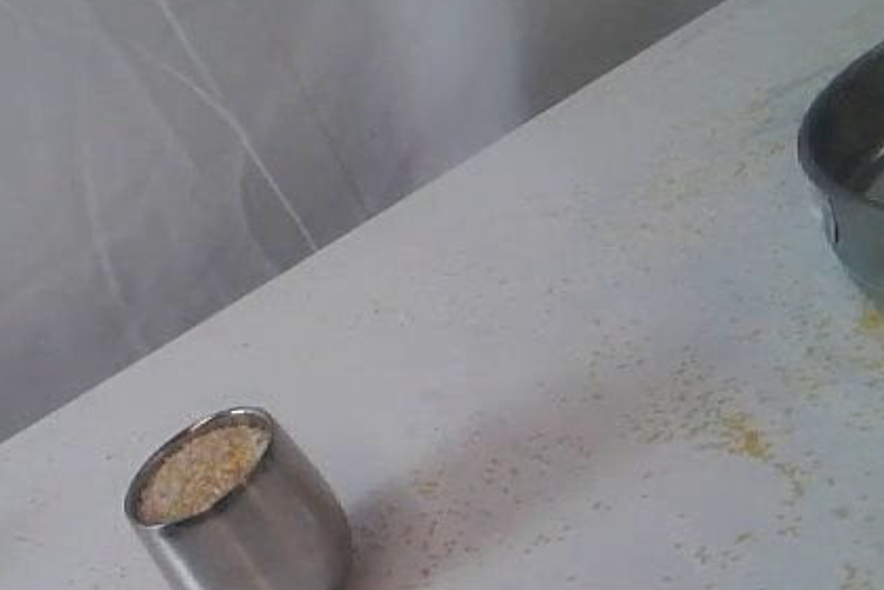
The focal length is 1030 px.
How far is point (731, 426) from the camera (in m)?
0.38
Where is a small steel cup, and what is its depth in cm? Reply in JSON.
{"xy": [257, 563], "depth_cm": 37.6}
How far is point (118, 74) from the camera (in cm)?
73.6
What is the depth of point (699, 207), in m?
0.52
